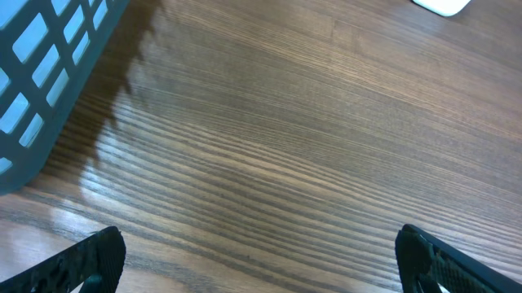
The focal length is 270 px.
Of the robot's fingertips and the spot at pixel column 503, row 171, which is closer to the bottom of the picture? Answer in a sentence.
The robot's fingertips are nearer the bottom of the picture than the spot at pixel column 503, row 171.
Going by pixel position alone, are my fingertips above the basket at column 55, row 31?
No.
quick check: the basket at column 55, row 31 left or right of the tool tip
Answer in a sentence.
For alignment with the basket at column 55, row 31, the direction of travel is left.
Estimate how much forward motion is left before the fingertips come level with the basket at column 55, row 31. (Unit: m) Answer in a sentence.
The remaining forward travel before the fingers are even with the basket at column 55, row 31 is 0.10 m.
